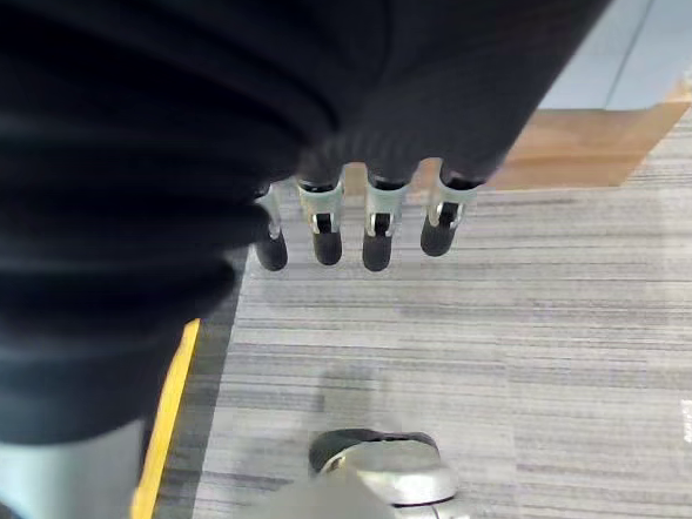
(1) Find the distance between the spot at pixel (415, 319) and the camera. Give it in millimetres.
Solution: 604 millimetres
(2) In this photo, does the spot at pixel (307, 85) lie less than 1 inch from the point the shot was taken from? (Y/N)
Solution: N
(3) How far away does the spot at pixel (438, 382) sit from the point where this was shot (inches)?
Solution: 22.1 inches
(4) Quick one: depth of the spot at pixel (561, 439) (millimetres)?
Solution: 515 millimetres
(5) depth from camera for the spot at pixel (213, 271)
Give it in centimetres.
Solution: 6.8 centimetres
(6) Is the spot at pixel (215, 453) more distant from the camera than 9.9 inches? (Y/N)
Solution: Y
